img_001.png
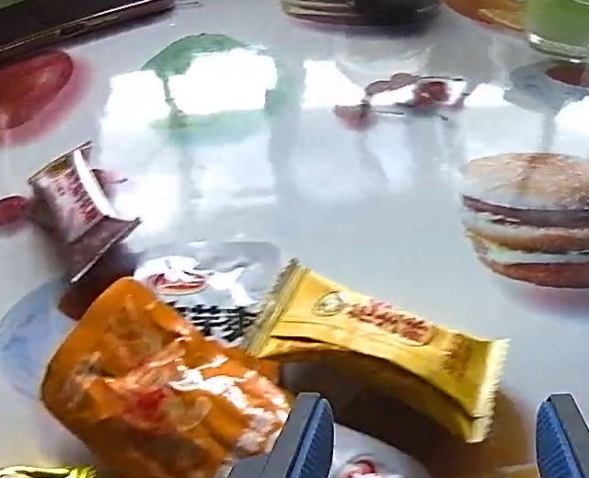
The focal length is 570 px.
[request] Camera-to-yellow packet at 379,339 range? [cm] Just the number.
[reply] 16.8
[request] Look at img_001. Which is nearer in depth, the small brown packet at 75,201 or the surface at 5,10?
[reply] small brown packet at 75,201
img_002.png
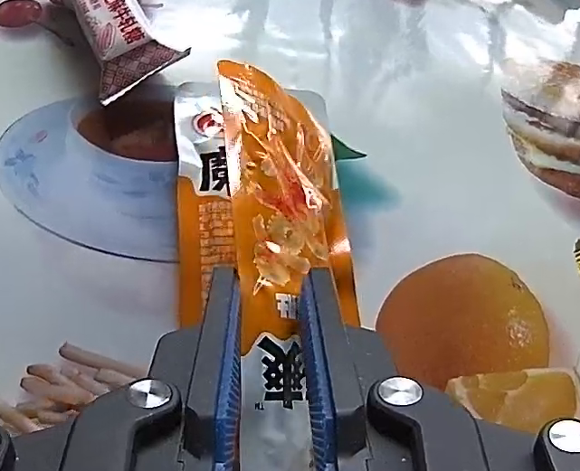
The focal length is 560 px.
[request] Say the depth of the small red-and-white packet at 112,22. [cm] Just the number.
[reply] 17.5
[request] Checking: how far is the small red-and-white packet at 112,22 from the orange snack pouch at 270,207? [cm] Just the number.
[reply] 9.9
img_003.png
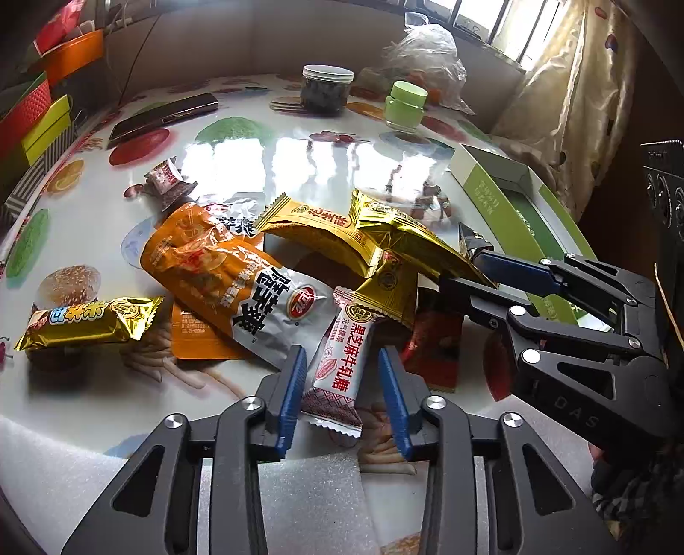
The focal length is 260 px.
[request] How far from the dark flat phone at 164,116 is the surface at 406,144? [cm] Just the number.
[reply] 32.3
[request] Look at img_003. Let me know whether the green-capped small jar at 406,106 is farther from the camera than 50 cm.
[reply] no
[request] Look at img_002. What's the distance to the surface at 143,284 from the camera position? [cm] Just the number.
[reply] 15.7
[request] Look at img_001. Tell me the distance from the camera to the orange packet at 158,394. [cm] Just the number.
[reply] 16.2
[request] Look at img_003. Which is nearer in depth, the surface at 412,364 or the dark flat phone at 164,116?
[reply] surface at 412,364
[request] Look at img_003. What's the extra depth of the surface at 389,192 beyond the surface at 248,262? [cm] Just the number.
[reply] 8.1
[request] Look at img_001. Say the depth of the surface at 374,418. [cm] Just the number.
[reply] 17.4
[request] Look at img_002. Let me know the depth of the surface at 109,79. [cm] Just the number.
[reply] 17.3
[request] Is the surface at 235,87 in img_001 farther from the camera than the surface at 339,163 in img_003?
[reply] yes
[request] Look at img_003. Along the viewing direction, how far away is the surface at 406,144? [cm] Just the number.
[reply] 28.6
